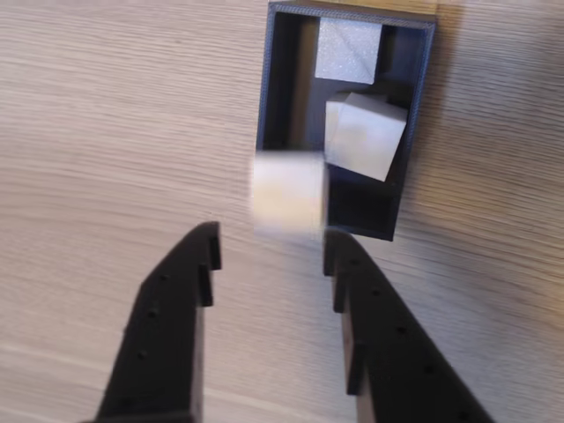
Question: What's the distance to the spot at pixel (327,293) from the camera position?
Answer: The depth is 0.177 meters.

